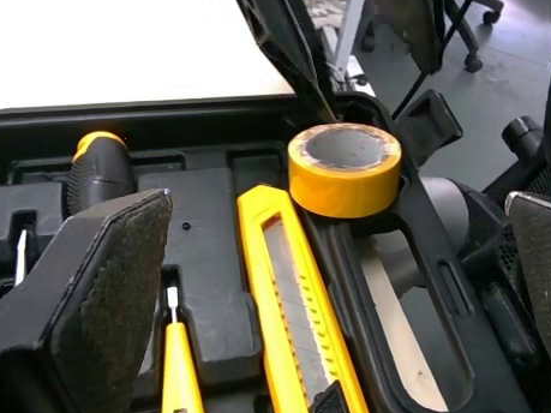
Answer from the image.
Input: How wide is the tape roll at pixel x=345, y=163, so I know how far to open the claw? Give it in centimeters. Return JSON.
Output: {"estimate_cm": 4.8}
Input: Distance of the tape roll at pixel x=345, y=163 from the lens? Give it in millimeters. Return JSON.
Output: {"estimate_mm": 210}
